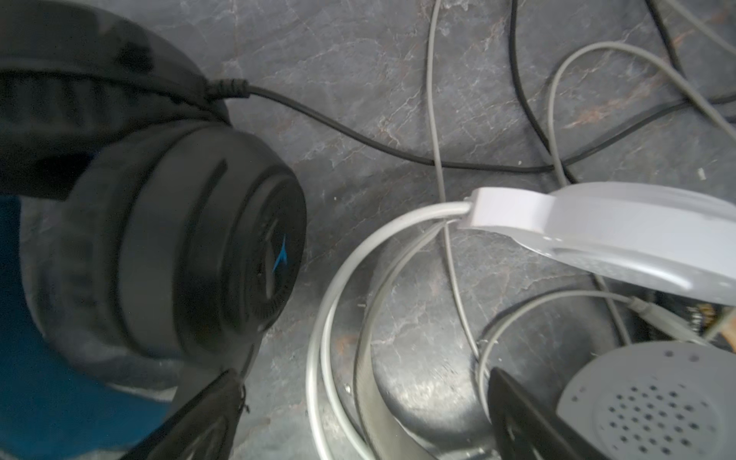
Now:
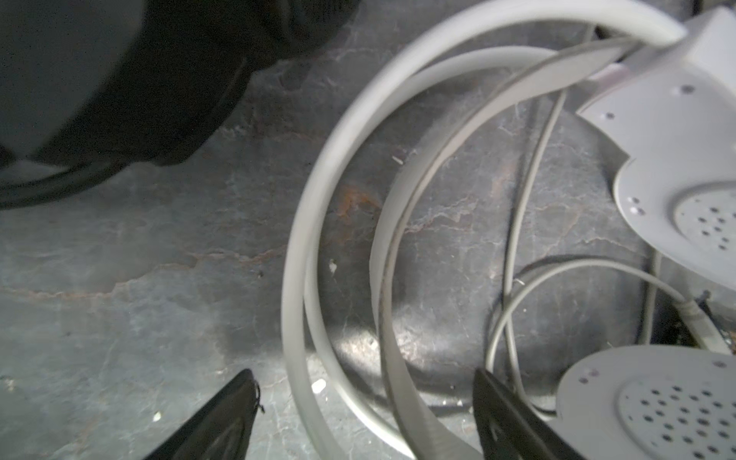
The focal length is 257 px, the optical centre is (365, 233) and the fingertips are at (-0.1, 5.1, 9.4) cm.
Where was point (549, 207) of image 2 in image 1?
[480, 280]
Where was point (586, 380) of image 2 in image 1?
[576, 397]
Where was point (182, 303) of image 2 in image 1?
[270, 447]
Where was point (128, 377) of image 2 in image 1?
out of view
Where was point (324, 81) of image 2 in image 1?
[303, 286]
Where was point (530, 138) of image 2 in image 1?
[442, 246]
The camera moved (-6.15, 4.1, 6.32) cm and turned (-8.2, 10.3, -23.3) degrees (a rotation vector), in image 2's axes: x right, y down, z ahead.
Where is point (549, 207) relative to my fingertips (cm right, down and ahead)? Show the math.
Match in image 1: (480, 280)
Lens distortion: small
With the camera's turn undone = (480, 280) rotated by (8.2, -10.3, 23.3) degrees = (409, 271)
Disparity in x = 409 - 549 = -140 px
Pixels from centre = 409 - 365 = 44 px
Depth = (focal length * move right - pixels from centre * move ahead) / disparity = (257 * (-6.15) - 44 * 6.32) / (-140) = (-1580.55 - 278.08) / (-140) = -1858.63 / (-140) = 13.3 cm
Right of the camera = (x - centre x) * depth / focal length = (549 - 365) * 13.3 / 257 = 9.5 cm
Down from the camera = (y - centre y) * depth / focal length = (207 - 233) * 13.3 / 257 = -1.3 cm
From the fingertips = (right, down, depth) - fingertips = (9.5, -1.3, 13.3) - (-0.1, 5.1, 9.4) = (9.6, -6.4, 3.9) cm
Between the fingers? no
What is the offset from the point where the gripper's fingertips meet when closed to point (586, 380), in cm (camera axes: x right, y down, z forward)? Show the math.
Match in image 1: (576, 397)
Lens distortion: small
With the camera's turn undone = (576, 397) rotated by (8.2, -10.3, 23.3) degrees = (437, 386)
Disparity in x = 437 - 586 = -149 px
Pixels from centre = 437 - 365 = 72 px
Depth = (focal length * move right - pixels from centre * move ahead) / disparity = (257 * (-6.15) - 72 * 6.32) / (-149) = (-1580.55 - 455.04) / (-149) = -2035.59 / (-149) = 13.7 cm
Right of the camera ~ 11.9 cm
Down from the camera ~ 7.3 cm
From the fingertips = (right, down, depth) - fingertips = (11.9, 7.3, 13.7) - (-0.1, 5.1, 9.4) = (12.0, 2.2, 4.3) cm
Between the fingers? no
